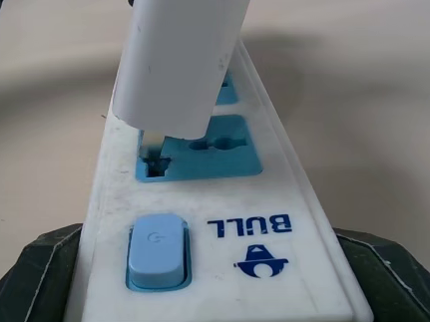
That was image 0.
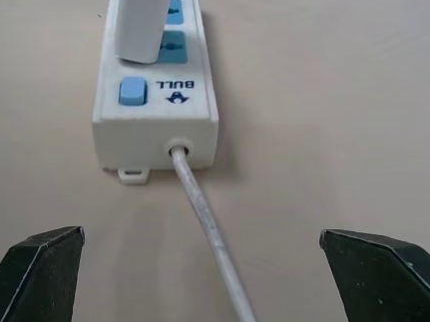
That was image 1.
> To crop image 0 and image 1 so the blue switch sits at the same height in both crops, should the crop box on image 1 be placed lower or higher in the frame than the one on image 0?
higher
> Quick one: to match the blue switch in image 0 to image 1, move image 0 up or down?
up
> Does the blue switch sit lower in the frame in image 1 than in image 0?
no
